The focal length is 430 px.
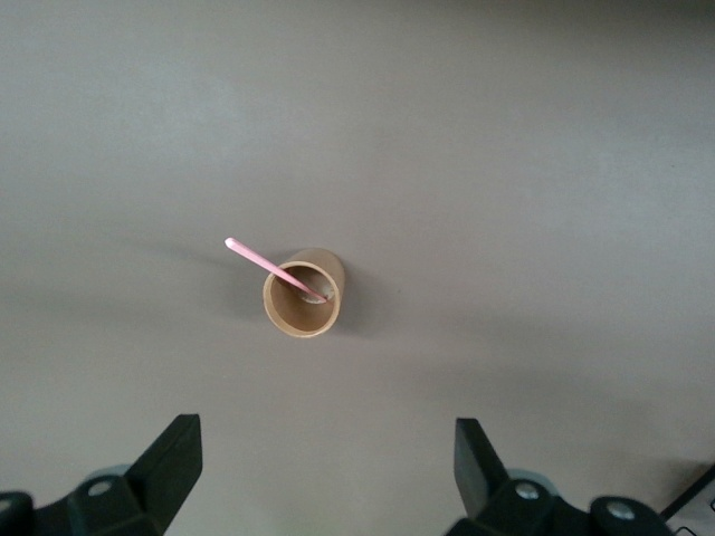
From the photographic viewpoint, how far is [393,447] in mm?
615

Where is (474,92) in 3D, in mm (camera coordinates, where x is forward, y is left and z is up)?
(530, -140, 219)

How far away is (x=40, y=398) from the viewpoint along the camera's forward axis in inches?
23.94

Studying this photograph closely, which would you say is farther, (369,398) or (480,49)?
(369,398)

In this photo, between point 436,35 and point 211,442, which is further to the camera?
point 211,442

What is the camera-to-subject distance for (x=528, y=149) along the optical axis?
541 millimetres

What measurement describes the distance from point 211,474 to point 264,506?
0.091 metres

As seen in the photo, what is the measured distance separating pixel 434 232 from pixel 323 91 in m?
0.225

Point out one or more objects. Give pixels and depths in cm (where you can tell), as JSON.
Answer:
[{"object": "chopstick", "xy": [268, 264], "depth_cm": 41.4}, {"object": "tan cylindrical holder", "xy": [299, 295]}]

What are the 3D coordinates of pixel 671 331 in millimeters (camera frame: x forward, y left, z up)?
(579, -422, -83)

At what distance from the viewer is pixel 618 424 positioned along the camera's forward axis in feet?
1.981

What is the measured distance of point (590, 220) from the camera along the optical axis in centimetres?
55.5

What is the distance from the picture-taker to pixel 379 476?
0.623 meters

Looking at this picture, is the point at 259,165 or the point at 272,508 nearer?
the point at 259,165

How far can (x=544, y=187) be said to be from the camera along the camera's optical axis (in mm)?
549

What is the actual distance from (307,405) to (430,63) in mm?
478

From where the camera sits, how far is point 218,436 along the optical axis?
2.017 ft

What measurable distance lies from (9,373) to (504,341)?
0.690 meters
